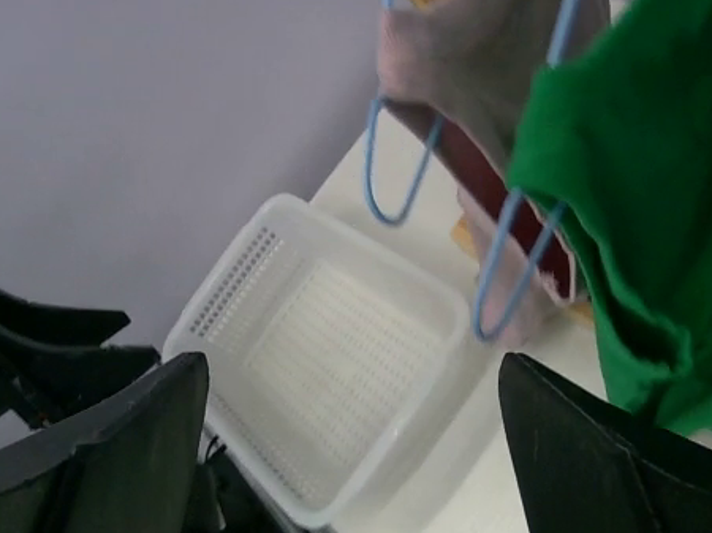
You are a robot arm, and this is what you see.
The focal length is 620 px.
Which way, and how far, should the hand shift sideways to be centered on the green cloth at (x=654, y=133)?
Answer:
right: 13.8 centimetres
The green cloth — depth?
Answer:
28.3 centimetres
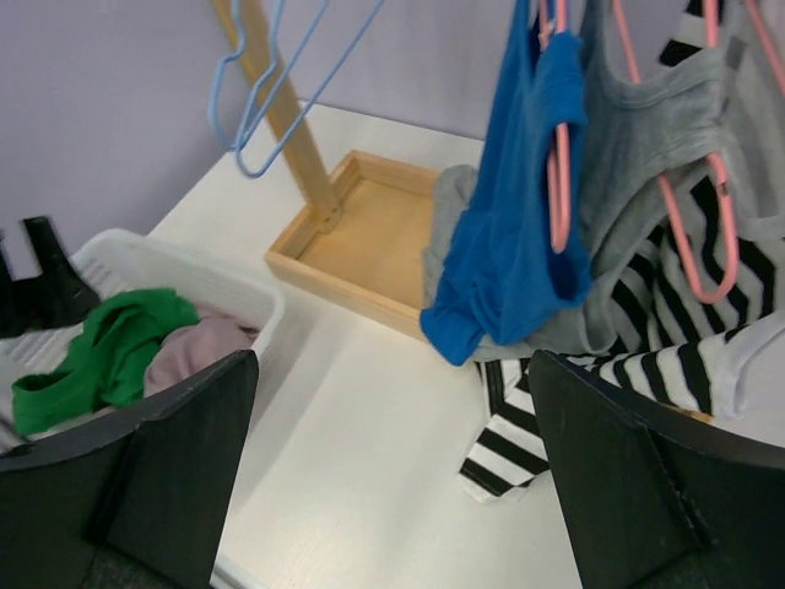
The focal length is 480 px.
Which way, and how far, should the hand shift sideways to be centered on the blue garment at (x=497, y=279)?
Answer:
right: 11.6 centimetres
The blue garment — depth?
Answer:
54.3 centimetres
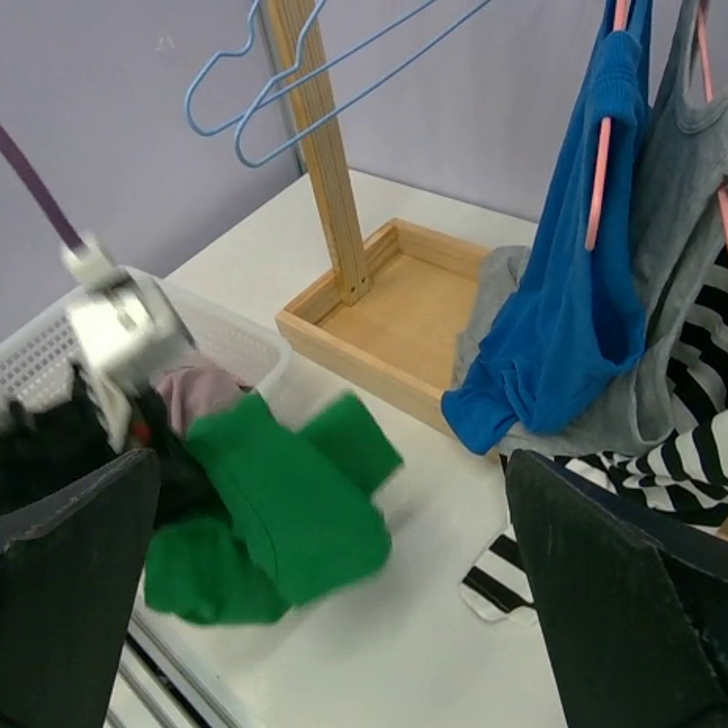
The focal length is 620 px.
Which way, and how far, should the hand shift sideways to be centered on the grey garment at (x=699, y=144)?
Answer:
right: 20.2 centimetres
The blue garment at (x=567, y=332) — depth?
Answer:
44.5 centimetres
